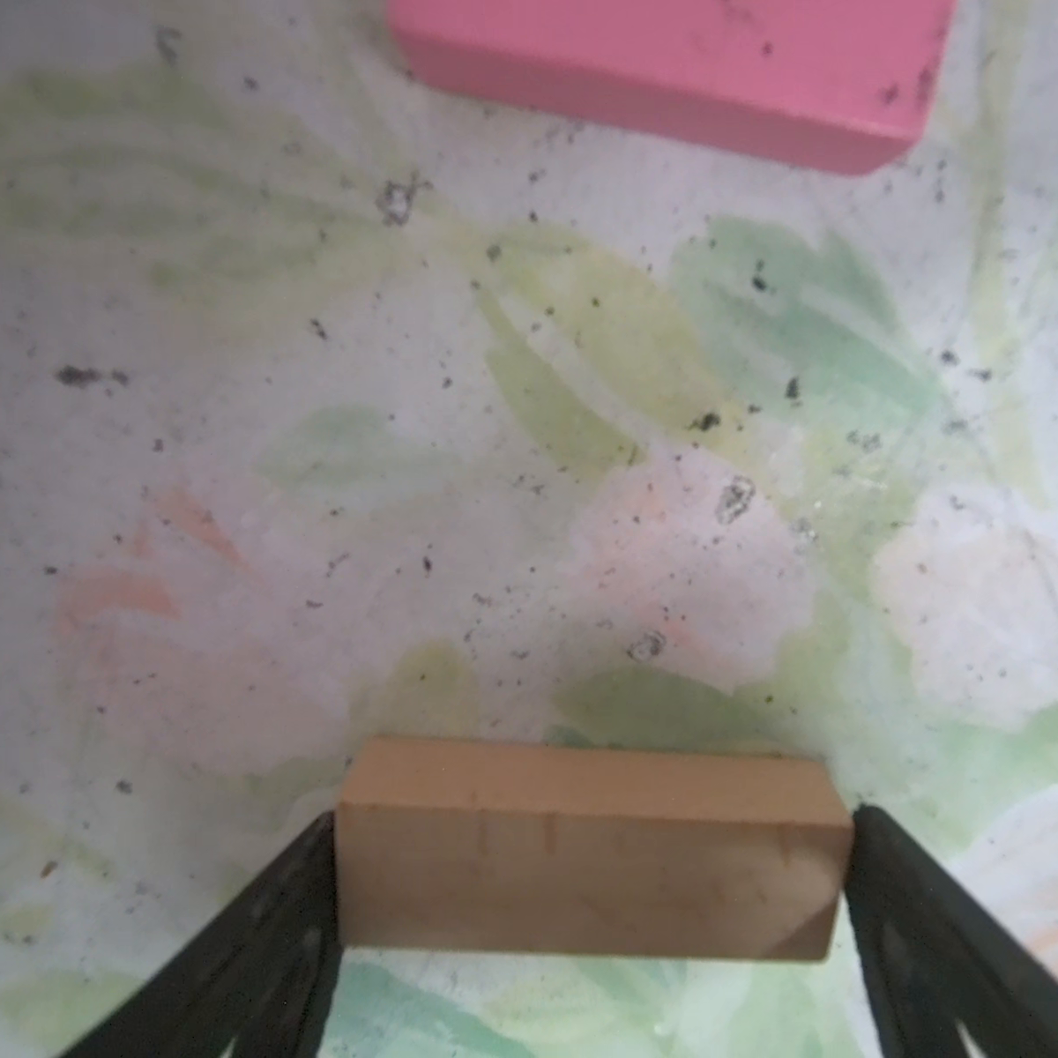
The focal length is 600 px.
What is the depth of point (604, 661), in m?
0.096
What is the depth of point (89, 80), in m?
0.076
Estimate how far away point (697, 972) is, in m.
0.110
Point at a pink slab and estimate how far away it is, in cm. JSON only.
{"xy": [668, 82], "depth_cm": 6.5}
